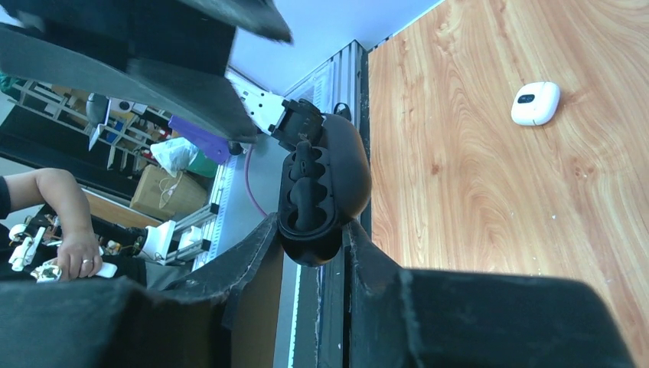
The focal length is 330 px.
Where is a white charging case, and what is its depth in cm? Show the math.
Location: (537, 96)
Opposite edges: (535, 82), (535, 125)
Size in pixels = 125 - 82 = 43 px
Physical size ≈ 5.3 cm
Depth = focal length · physical size / size in pixels = 330 · 5.3 / 43 = 40.7 cm
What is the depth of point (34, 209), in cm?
84.7
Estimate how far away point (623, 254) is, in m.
0.289
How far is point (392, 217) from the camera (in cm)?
49.2
